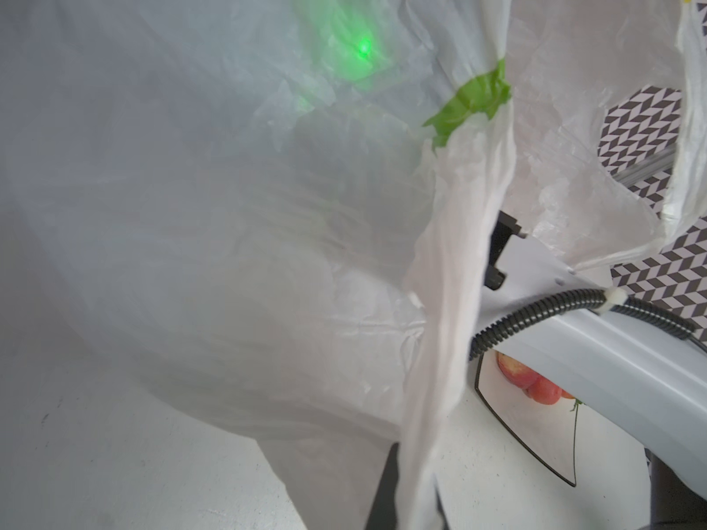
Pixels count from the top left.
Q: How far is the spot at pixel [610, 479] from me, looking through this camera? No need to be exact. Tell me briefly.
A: About 407 millimeters.
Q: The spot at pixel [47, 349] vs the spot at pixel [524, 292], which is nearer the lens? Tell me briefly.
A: It looks like the spot at pixel [524, 292] is nearer.
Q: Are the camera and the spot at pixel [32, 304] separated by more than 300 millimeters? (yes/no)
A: no
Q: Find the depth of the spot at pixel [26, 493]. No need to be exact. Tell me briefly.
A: 154 millimeters or so.
